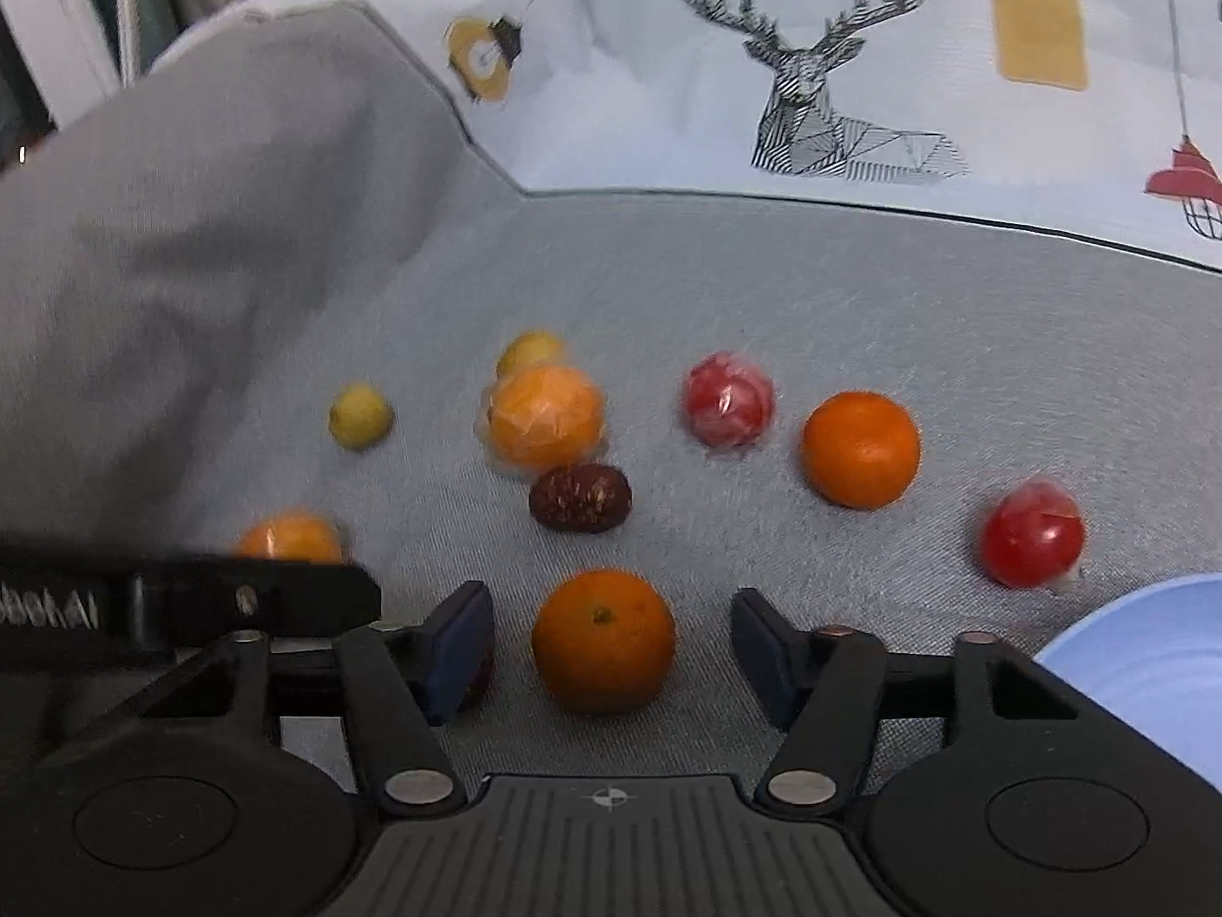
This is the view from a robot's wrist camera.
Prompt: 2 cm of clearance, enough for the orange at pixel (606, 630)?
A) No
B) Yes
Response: A

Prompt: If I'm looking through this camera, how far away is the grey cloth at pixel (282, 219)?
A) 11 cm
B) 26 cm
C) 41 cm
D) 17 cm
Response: B

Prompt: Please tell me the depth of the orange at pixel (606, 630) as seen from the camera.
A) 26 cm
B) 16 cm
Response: B

